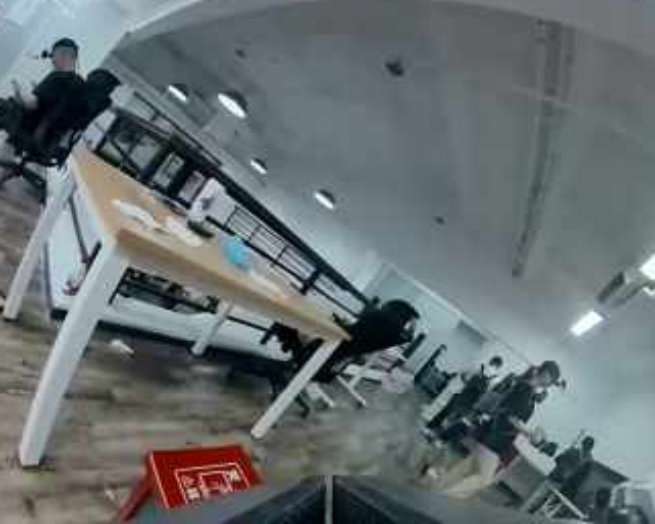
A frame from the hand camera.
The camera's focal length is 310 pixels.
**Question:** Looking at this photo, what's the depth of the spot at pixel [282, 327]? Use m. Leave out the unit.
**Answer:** 1.89

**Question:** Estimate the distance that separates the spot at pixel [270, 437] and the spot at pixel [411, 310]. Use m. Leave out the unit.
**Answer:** 1.11

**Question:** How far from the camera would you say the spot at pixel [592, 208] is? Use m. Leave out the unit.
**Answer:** 2.98

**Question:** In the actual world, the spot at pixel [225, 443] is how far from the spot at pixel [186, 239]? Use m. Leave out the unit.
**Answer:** 1.05

